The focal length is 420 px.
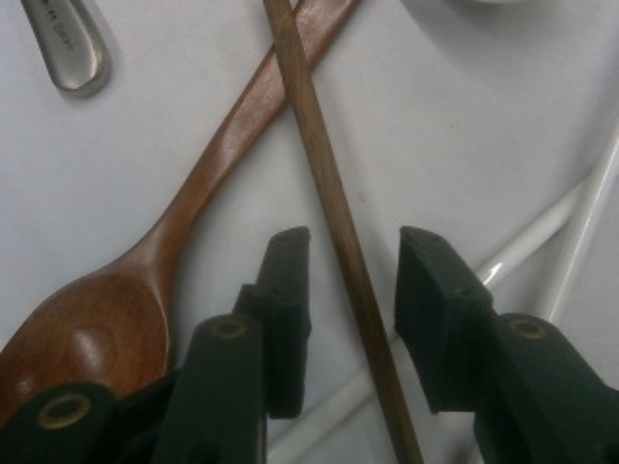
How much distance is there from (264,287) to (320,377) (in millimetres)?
54

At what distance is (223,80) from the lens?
4.96 inches

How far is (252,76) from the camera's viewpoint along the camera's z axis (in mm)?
126

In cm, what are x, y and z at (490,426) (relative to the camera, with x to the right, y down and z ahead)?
(2.8, 3.0, 6.4)

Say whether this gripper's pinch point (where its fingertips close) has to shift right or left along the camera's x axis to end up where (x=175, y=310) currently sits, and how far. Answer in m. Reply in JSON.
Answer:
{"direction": "left", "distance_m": 0.049}

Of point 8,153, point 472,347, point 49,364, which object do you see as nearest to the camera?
point 472,347

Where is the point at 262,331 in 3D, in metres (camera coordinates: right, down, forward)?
(-0.008, 0.017, 0.070)

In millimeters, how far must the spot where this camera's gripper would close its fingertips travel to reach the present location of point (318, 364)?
32

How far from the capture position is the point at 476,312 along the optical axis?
0.070 meters

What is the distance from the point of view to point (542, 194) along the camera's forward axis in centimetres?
11.9

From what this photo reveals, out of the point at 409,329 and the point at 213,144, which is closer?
the point at 409,329

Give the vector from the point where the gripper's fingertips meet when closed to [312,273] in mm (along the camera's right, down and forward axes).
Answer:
(-10, 5, 7)

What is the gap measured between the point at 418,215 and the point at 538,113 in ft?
0.153

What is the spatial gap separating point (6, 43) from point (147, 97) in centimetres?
4.8

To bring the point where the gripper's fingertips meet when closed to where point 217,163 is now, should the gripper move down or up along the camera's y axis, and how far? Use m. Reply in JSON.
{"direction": "up", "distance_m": 0.025}

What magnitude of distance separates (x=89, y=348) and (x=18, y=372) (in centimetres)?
1.8

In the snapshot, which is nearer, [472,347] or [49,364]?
[472,347]

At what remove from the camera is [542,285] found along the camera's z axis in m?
0.116

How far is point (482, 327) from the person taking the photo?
70 millimetres

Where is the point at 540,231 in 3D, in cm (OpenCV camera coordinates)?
(6.5, 0.0, 11.7)

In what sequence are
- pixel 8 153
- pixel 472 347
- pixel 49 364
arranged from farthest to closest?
pixel 8 153
pixel 49 364
pixel 472 347

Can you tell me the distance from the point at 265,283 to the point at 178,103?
7.6 centimetres

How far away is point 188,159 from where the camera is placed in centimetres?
12.4

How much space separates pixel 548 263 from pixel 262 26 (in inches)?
4.29

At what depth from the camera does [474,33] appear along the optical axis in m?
0.124

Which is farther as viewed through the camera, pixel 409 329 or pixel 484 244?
pixel 484 244

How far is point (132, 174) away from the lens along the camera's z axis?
12.5cm
